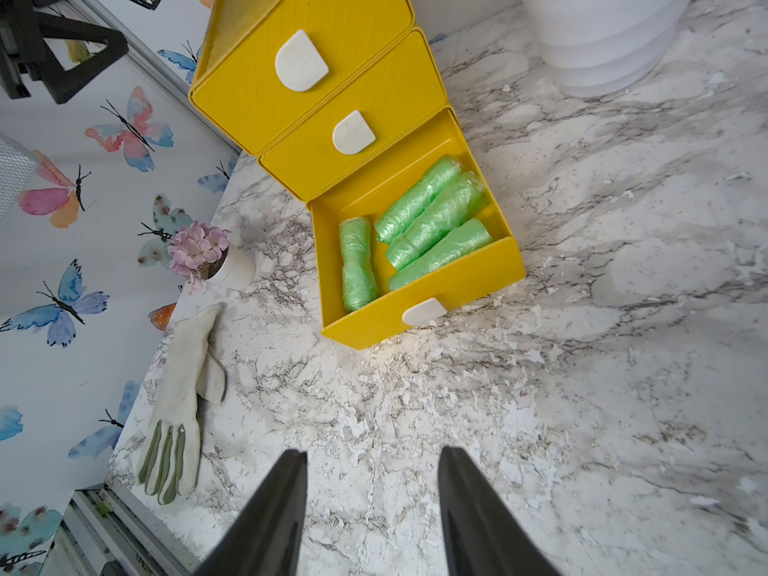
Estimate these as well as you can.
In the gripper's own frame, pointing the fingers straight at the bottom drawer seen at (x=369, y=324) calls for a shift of 0.1in right and 3.1in down.
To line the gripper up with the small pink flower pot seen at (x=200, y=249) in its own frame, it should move 9.0in left and 2.7in down.
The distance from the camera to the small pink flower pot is 17.5in.
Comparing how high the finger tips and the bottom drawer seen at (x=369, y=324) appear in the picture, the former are lower.
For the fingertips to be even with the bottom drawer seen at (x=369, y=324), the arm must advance 7.8in.
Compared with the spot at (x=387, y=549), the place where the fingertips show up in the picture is higher.
